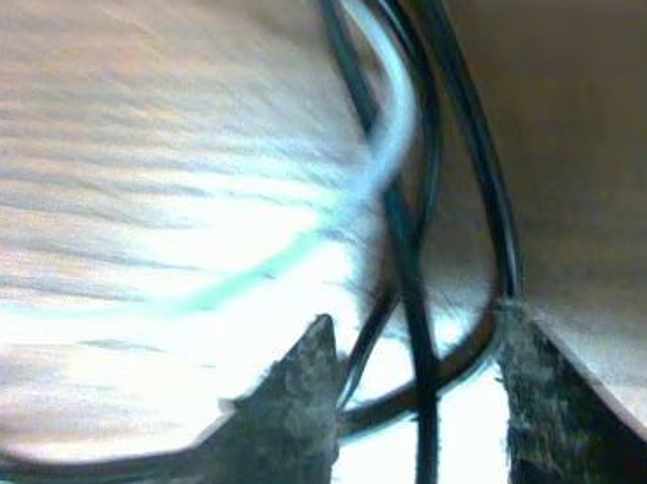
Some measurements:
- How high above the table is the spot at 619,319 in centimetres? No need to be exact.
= 0
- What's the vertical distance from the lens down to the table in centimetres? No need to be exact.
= 10
